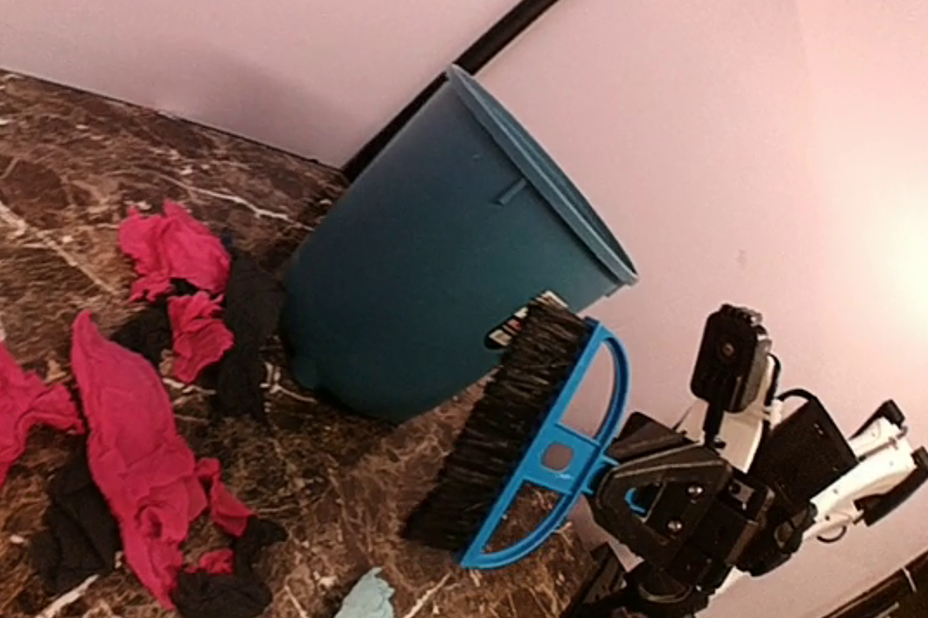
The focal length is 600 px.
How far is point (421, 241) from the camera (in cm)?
43.1
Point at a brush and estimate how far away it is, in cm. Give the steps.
Position in the image: (515, 423)
Edge pixels: (469, 566), (600, 326)
Size in pixels = √((600 - 469)² + (566 - 326)²) = 273 px
Actual size ≈ 10.5 cm
Distance = focal length × actual size / size in pixels = 600 × 10.5 / 273 = 23.1 cm
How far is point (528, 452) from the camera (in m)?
0.215
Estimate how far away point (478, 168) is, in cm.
39.8
